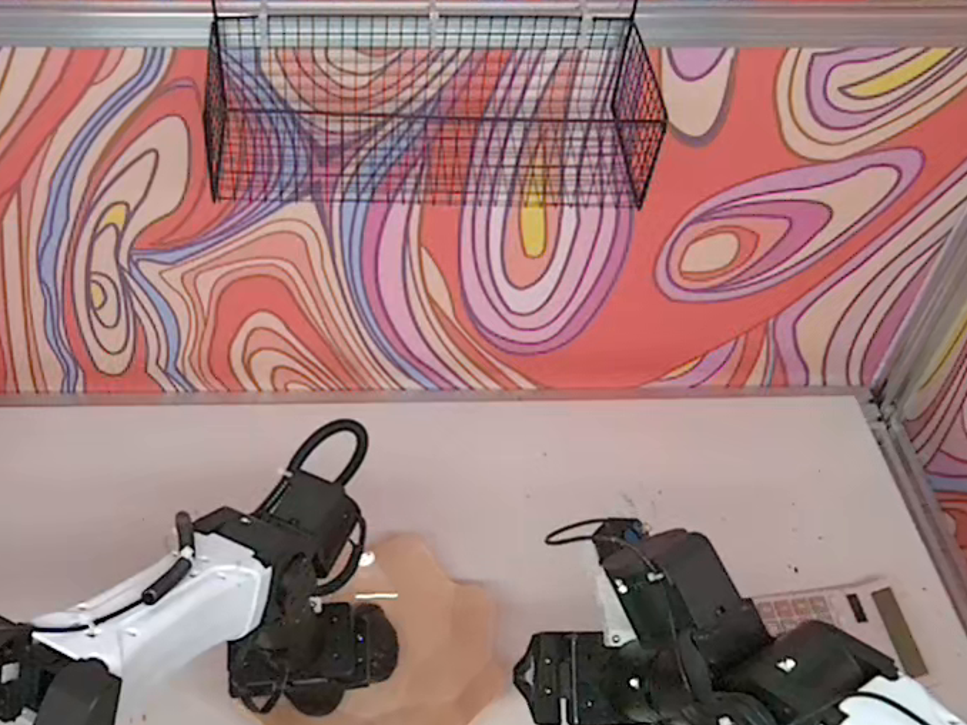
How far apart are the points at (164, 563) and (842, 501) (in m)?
0.83
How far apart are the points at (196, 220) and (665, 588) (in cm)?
68.1
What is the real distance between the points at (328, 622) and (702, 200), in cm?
60.8
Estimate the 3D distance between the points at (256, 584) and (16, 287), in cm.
64.1
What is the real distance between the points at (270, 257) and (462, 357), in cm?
26.7
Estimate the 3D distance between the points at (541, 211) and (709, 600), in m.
0.60
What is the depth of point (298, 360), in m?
1.25
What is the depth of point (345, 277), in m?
1.16
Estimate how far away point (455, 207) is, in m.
1.10
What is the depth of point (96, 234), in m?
1.11
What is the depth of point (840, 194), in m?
1.08
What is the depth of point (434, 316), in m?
1.21
